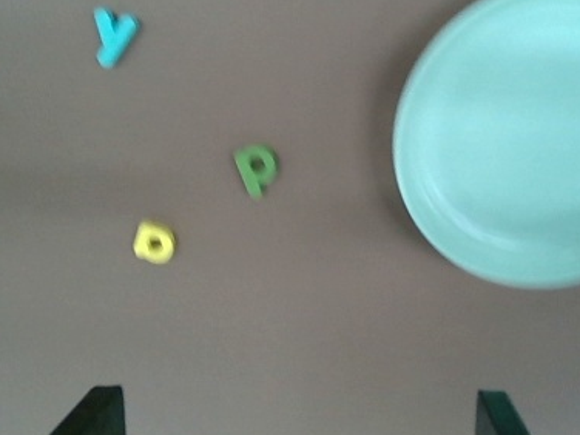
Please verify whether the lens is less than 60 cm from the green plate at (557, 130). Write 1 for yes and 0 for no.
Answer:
1
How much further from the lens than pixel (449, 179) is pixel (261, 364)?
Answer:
Roughly 8.6 cm.
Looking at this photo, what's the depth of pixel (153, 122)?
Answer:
I'd say 39.2 cm.
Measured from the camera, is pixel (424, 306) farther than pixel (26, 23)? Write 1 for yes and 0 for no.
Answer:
1
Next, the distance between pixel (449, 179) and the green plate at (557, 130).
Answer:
Approximately 7.5 cm.
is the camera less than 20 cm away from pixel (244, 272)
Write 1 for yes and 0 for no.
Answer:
0
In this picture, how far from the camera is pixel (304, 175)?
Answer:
The depth is 39.8 cm.
